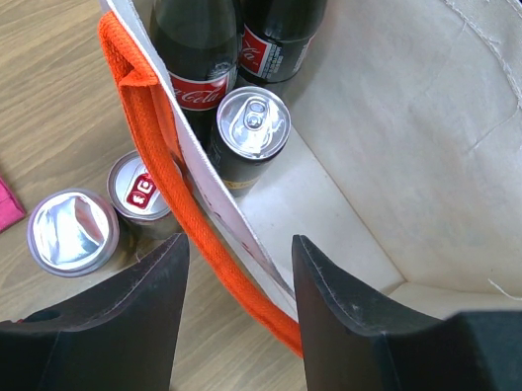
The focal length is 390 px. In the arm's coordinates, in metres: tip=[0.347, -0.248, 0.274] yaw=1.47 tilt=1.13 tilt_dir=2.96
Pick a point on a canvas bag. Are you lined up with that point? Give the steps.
Canvas bag: pixel (421, 169)
Spot straight below the gripper: (209, 274)
Gap right in the image ≈ 0.164 m
Gap up in the image ≈ 0.077 m
Image right, in the arm's axes = (cos(yaw), sin(yaw)) = (cos(1.47), sin(1.47)) = (0.101, 0.995)
Image up, in the arm's axes = (-sin(yaw), cos(yaw)) = (-0.995, 0.101)
Move = gap right * image right + gap up * image up = 0.164 * (0.101, 0.995) + 0.077 * (-0.995, 0.101) = (-0.060, 0.171) m
New position = tip + move = (0.347, -0.248) + (-0.060, 0.171) = (0.287, -0.077) m
Distance to move = sqrt((-0.060)^2 + 0.171^2) = 0.181 m
Lined up (within 0.02 m)? 0.181 >= 0.02, so no
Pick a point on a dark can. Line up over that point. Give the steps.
Dark can: pixel (251, 129)
Spot straight below the gripper: (209, 274)
Gap right in the image ≈ 0.021 m
Gap up in the image ≈ 0.093 m
Image right, in the arm's axes = (cos(yaw), sin(yaw)) = (cos(1.47), sin(1.47)) = (0.101, 0.995)
Image up, in the arm's axes = (-sin(yaw), cos(yaw)) = (-0.995, 0.101)
Move = gap right * image right + gap up * image up = 0.021 * (0.101, 0.995) + 0.093 * (-0.995, 0.101) = (-0.090, 0.030) m
New position = tip + move = (0.347, -0.248) + (-0.090, 0.030) = (0.257, -0.218) m
Distance to move = sqrt((-0.090)^2 + 0.030^2) = 0.095 m
Already lined up (within 0.02 m)? 0.095 >= 0.02, so no
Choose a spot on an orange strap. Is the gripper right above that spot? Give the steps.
Orange strap: pixel (144, 100)
Spot straight below the gripper: (209, 274)
Gap right in the image ≈ -0.040 m
Gap up in the image ≈ 0.062 m
Image right, in the arm's axes = (cos(yaw), sin(yaw)) = (cos(1.47), sin(1.47)) = (0.101, 0.995)
Image up, in the arm's axes = (-sin(yaw), cos(yaw)) = (-0.995, 0.101)
Move = gap right * image right + gap up * image up = -0.040 * (0.101, 0.995) + 0.062 * (-0.995, 0.101) = (-0.066, -0.034) m
New position = tip + move = (0.347, -0.248) + (-0.066, -0.034) = (0.281, -0.282) m
Distance to move = sqrt((-0.066)^2 + (-0.034)^2) = 0.074 m
Lined up (within 0.02 m)? 0.074 >= 0.02, so no
